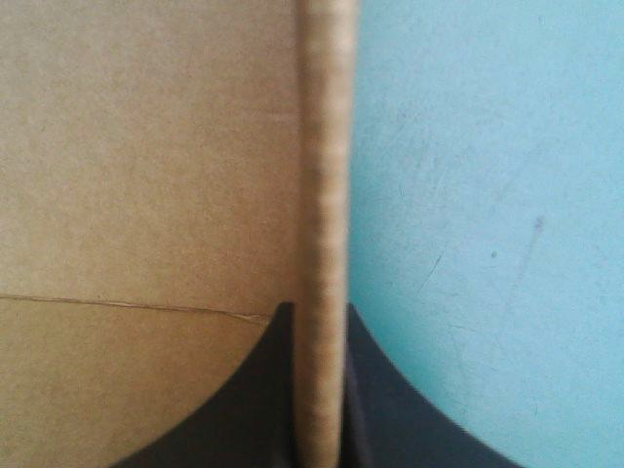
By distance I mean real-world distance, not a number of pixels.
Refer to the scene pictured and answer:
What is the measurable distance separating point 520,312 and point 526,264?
33 mm

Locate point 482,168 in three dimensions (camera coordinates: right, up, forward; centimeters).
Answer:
(12.2, 3.1, 34.4)

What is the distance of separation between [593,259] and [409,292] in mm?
124

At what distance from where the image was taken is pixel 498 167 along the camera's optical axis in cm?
34.3

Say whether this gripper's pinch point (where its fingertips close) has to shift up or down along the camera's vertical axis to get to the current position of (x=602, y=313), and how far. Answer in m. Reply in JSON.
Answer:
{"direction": "down", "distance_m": 0.036}

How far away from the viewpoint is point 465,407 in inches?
12.84

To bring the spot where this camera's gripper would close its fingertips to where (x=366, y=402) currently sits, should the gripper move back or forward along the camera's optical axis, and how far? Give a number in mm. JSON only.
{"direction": "back", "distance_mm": 44}

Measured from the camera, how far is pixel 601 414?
31.7cm

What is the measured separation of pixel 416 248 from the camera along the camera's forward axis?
34.3 cm

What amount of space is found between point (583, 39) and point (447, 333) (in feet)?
0.752

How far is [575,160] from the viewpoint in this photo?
0.337m

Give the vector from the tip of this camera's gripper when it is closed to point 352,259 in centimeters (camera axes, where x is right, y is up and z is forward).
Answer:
(2.9, -0.3, 22.5)

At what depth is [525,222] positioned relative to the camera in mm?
337

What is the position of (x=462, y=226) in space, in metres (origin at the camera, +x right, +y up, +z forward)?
(0.107, -0.011, 0.341)

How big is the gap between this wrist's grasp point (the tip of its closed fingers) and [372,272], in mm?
226

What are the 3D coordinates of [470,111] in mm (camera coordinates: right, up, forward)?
(115, 72, 349)

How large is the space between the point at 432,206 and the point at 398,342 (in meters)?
0.099

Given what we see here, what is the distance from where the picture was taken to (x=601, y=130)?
337 mm

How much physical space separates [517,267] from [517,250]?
12 millimetres

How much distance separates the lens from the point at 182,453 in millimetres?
61

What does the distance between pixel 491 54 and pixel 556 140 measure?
77 mm

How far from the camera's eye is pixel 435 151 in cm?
34.9
